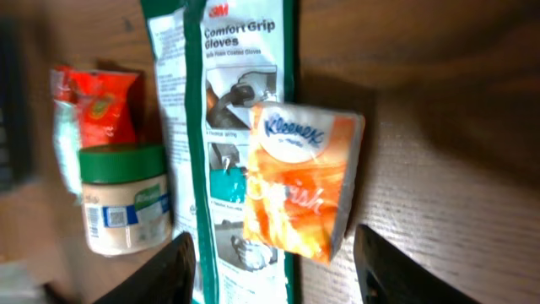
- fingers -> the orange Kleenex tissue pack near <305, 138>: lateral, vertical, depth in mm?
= right: 17, up: 24, forward: 46
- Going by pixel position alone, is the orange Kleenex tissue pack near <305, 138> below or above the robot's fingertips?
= above
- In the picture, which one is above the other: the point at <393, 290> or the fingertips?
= the fingertips
